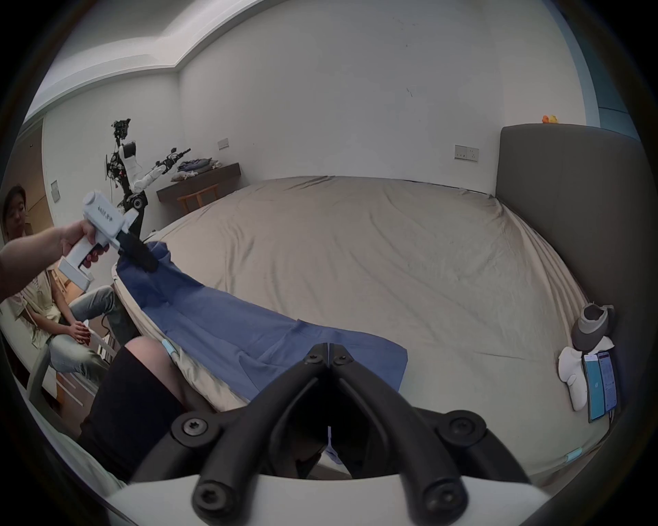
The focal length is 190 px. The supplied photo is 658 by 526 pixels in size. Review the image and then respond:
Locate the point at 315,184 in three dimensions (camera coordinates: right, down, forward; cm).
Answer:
(-9.2, -53.8, 124.7)

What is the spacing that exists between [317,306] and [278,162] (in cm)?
157.0

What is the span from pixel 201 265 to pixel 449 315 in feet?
2.130

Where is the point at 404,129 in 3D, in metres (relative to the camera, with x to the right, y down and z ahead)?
(0.506, -0.895, 1.034)

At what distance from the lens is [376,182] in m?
1.174

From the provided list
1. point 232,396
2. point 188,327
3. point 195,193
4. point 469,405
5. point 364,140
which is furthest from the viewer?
point 195,193

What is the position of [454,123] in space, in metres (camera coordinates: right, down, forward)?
(0.814, -0.907, 0.864)

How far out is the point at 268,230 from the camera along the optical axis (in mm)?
665

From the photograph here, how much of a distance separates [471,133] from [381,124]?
0.619 m

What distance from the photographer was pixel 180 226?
895mm

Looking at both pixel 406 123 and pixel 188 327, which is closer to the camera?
pixel 188 327

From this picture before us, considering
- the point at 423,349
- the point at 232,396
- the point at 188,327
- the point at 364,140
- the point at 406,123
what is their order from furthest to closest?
the point at 364,140, the point at 406,123, the point at 188,327, the point at 423,349, the point at 232,396

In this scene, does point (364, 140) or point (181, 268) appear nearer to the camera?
point (181, 268)

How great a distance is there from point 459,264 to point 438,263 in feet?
0.191

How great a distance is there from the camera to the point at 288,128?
1.310m

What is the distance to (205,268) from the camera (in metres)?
0.504

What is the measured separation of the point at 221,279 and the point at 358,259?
1.149 feet

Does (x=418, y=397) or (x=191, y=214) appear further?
(x=191, y=214)

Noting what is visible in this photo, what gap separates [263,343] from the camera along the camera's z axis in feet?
0.831

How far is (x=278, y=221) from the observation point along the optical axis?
733 millimetres

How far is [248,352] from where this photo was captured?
0.242m

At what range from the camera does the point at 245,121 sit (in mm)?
1361

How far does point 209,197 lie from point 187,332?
5.772 ft
